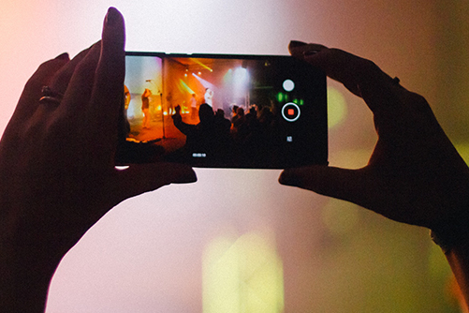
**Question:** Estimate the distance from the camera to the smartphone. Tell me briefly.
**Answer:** 0.335 meters from the camera.

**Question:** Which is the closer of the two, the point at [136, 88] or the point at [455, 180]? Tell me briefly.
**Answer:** The point at [455, 180], by the look of it.

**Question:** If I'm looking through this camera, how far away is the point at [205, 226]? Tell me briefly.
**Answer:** The camera is 0.477 meters from the point at [205, 226].

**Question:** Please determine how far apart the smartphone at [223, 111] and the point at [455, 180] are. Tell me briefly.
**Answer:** Approximately 0.154 meters.

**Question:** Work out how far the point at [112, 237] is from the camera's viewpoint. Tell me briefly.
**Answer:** The camera is 0.477 meters from the point at [112, 237].

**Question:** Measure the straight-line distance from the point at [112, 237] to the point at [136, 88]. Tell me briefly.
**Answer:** roughly 0.200 meters

